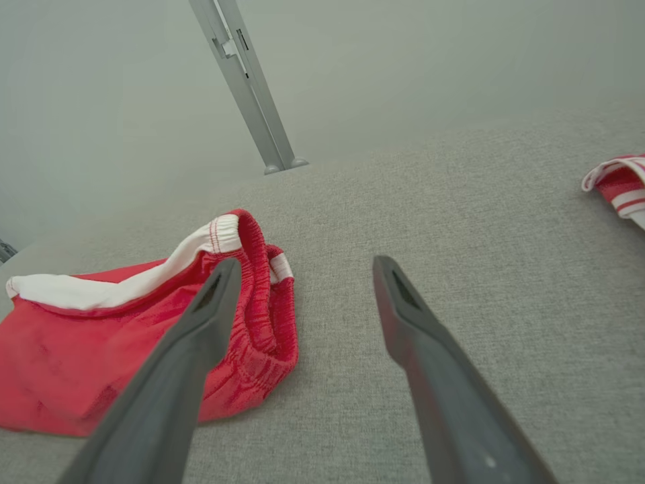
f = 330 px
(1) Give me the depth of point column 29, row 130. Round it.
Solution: 73 cm.
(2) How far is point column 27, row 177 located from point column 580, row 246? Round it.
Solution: 116 cm.
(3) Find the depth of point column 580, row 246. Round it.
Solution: 21 cm.
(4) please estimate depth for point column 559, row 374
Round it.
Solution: 16 cm.
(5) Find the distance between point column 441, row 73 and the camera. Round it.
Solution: 59 cm.
